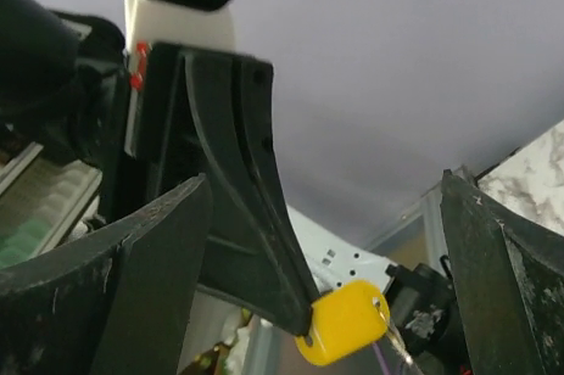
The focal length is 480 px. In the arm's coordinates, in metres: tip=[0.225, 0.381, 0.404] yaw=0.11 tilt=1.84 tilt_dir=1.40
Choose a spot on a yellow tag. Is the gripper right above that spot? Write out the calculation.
Yellow tag: pixel (350, 317)
Spot straight below the gripper: below the image
Error right in the image ≈ -0.036 m
Error up in the image ≈ -0.001 m
Image right, in the arm's axes = (cos(yaw), sin(yaw)) = (cos(0.11), sin(0.11)) = (0.994, 0.110)
Image up, in the arm's axes = (-sin(yaw), cos(yaw)) = (-0.110, 0.994)
Move = error right * image right + error up * image up = -0.036 * (0.994, 0.110) + (-0.001) * (-0.110, 0.994) = (-0.036, -0.005) m
Target = tip + move = (0.225, 0.381) + (-0.036, -0.005) = (0.189, 0.376) m
Length of the move = sqrt((-0.036)^2 + (-0.005)^2) = 0.036 m
Lined up (within 0.02 m)? 0.036 >= 0.02, so no
